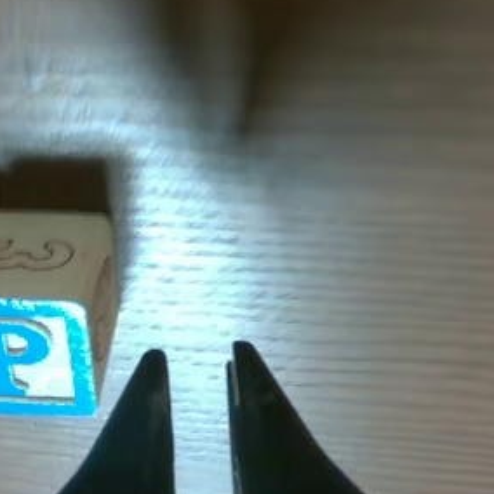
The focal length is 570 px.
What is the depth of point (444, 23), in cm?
10.5
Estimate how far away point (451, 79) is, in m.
0.11
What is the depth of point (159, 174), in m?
0.12
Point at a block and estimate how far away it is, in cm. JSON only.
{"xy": [25, 301], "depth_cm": 10.2}
